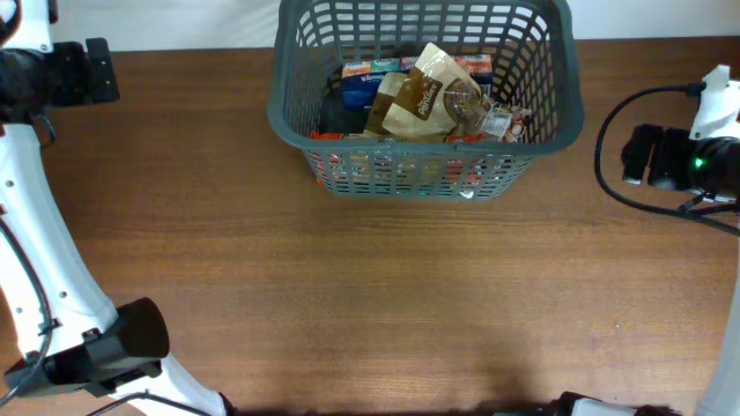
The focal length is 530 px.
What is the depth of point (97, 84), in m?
0.583
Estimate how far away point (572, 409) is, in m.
0.682
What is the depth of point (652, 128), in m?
0.587
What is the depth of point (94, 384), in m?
0.494
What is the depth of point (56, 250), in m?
0.417
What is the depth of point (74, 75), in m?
0.558
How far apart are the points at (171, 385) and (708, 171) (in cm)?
58.7
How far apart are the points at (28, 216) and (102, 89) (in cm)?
23.0
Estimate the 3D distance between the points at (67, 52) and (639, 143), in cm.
62.6
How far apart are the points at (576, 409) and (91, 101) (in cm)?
68.1
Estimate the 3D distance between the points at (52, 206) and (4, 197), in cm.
4.3
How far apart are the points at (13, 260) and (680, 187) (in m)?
0.639
